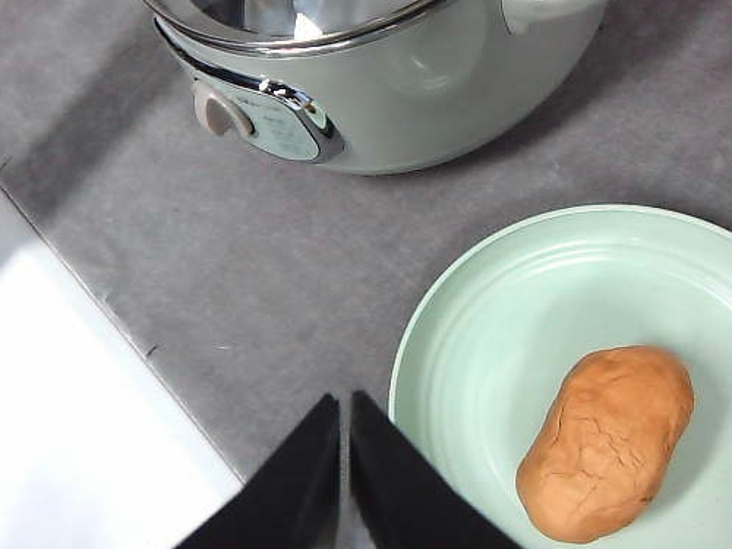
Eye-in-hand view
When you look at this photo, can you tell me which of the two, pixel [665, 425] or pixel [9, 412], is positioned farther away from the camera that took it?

Pixel [9, 412]

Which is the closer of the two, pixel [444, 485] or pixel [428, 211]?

Pixel [444, 485]

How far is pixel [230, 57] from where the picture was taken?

~30.0 centimetres

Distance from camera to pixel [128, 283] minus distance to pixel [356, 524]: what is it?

~9.2 centimetres

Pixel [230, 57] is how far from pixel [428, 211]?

~14.6 centimetres

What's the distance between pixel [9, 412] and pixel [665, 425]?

~39.2 centimetres

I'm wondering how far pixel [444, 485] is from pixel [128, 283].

~38.7 centimetres

